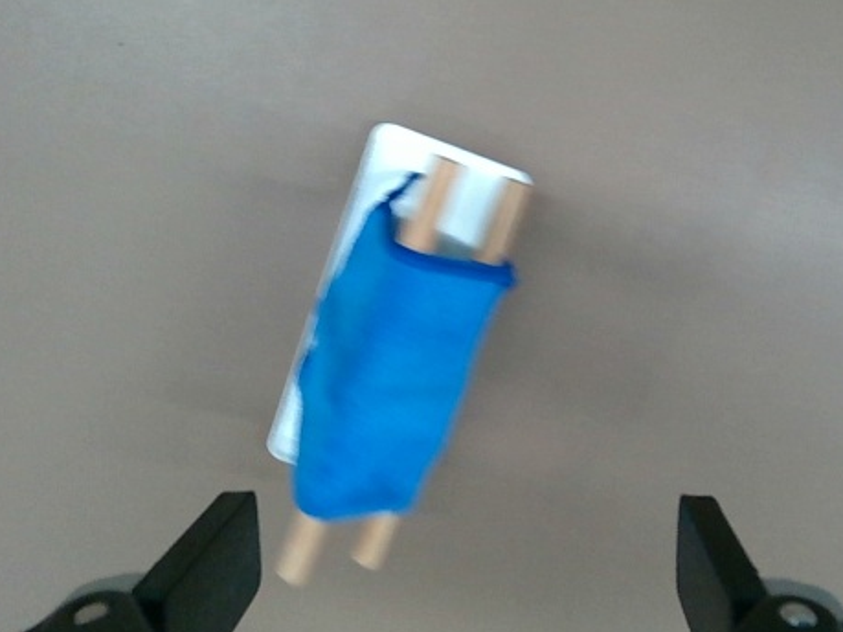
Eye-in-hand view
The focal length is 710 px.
What's the hand-relative offset to the cloth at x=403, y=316? Measure in centimeters. A rough figure will do.
=> 4 left, 2 up and 19 forward
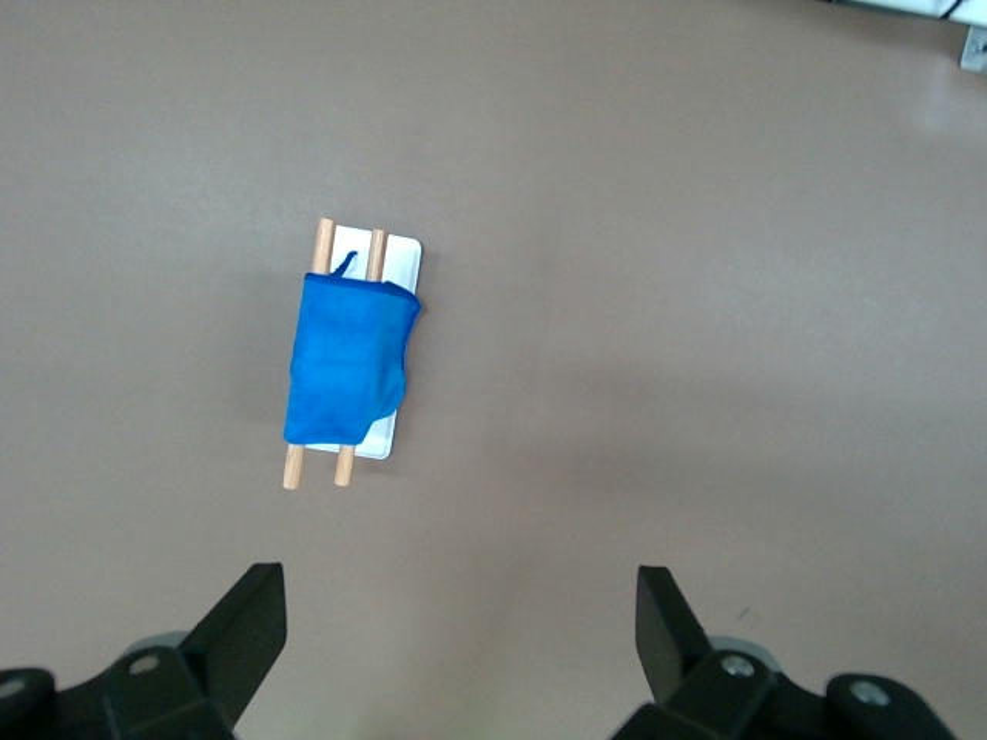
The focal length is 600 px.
What's the hand-relative offset to the cloth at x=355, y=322? Measure in centimeters. A rough figure will do.
=> 12 left, 8 up and 37 forward
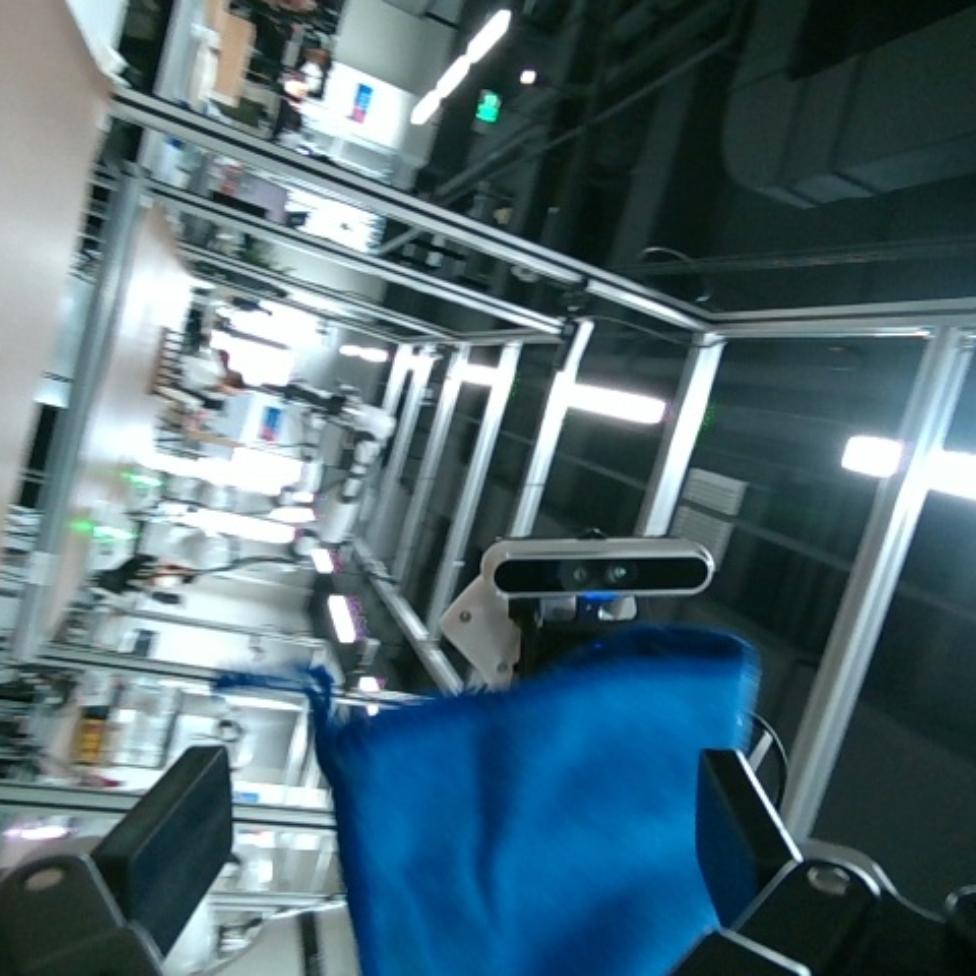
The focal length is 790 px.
What's the hand-relative offset to the cloth at x=515, y=824? Measure in centimeters. A rough figure will do.
=> 1 right, 4 down and 7 forward
